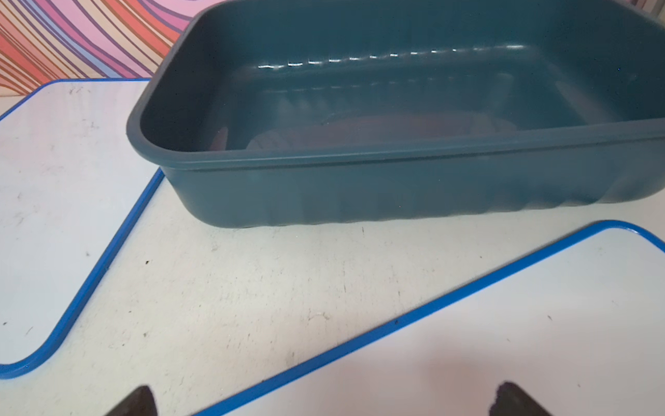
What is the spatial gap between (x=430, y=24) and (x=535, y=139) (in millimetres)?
228

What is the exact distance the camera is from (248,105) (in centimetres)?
33.9

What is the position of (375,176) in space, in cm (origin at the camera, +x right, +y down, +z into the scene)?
(2.4, -1.7, 19.7)

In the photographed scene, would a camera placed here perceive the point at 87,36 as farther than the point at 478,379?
Yes

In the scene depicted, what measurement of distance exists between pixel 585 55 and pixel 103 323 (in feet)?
1.344

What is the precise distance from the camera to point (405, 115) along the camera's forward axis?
312mm

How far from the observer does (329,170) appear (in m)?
0.191

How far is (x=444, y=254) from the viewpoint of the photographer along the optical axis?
0.708 feet

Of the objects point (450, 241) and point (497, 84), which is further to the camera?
point (497, 84)

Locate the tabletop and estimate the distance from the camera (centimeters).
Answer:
[278, 282], 20.8 centimeters

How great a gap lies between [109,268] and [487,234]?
0.795 ft

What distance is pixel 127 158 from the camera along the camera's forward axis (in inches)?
11.59

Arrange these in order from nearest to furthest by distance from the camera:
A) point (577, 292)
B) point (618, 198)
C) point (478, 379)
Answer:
point (478, 379), point (577, 292), point (618, 198)

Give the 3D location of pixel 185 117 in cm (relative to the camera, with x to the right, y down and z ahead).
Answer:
(-11.1, -6.4, 26.2)

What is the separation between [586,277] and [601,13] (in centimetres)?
21.8

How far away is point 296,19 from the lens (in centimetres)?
35.2

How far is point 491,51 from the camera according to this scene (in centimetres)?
36.4

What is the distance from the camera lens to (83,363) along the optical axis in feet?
0.594
